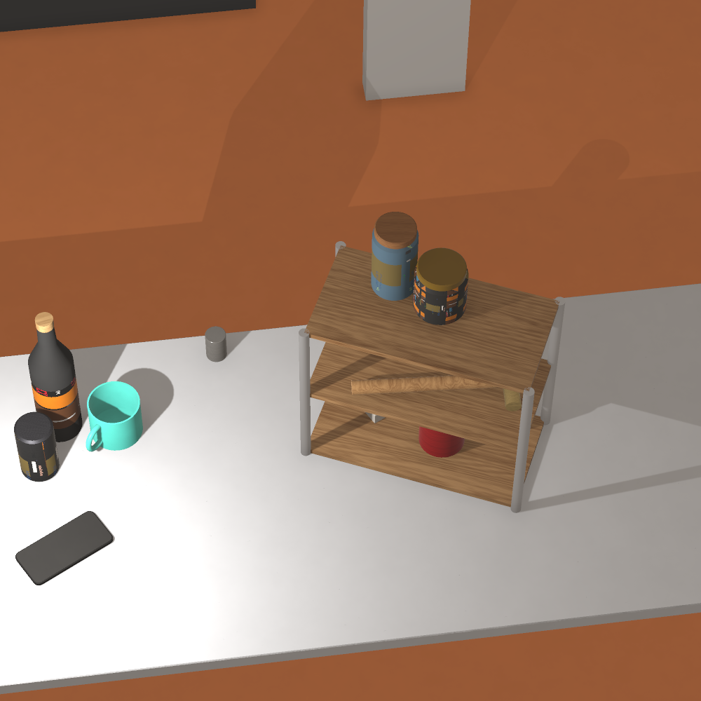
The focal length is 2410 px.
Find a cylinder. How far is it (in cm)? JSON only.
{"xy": [216, 343], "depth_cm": 423.0}
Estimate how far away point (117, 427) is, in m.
4.106
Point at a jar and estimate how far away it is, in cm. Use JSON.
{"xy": [440, 287], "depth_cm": 381.5}
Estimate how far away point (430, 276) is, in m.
3.825
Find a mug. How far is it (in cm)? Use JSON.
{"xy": [113, 416], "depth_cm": 419.7}
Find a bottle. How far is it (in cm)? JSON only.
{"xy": [55, 380], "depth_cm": 402.6}
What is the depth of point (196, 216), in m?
5.611
